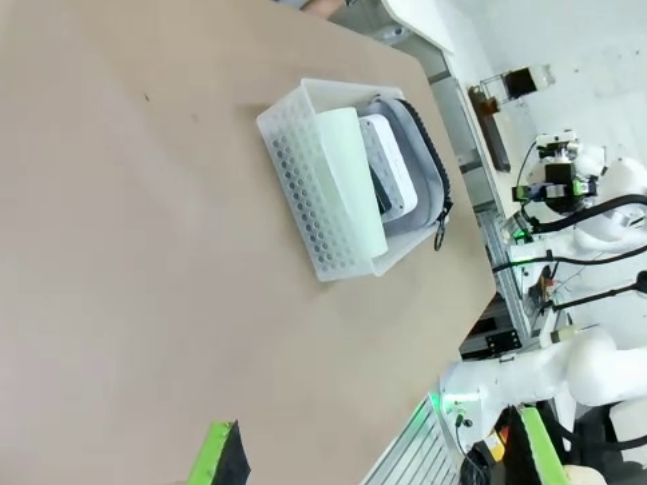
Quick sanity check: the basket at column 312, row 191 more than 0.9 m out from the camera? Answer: No
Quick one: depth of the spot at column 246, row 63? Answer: The spot at column 246, row 63 appears at a camera distance of 0.529 m.
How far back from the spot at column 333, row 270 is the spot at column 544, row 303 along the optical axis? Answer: Seen from the camera, the spot at column 544, row 303 lies further off than the spot at column 333, row 270 by about 1.460 m.
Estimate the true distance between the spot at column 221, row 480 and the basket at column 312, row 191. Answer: The direct distance between the spot at column 221, row 480 and the basket at column 312, row 191 works out to 0.407 m.
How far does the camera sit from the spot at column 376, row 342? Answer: The spot at column 376, row 342 appears at a camera distance of 0.596 m.
